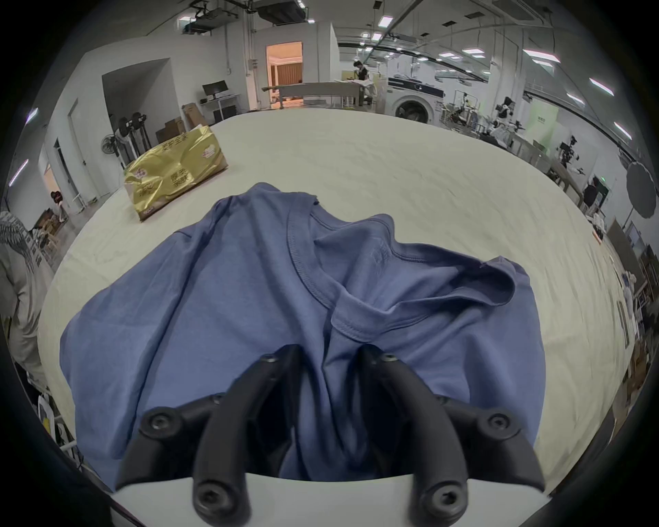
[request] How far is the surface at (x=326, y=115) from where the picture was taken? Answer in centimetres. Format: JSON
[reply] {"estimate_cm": 57.9}
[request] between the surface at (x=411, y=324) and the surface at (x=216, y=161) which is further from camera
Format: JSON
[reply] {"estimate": "surface at (x=216, y=161)"}
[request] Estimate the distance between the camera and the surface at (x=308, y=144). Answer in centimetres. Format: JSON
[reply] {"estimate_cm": 32.1}
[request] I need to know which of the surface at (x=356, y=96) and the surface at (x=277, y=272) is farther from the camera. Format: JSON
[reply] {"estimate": "surface at (x=356, y=96)"}
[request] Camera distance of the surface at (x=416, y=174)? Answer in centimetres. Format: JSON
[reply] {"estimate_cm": 25.8}
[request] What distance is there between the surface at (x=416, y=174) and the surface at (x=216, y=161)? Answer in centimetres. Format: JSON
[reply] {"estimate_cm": 30.0}
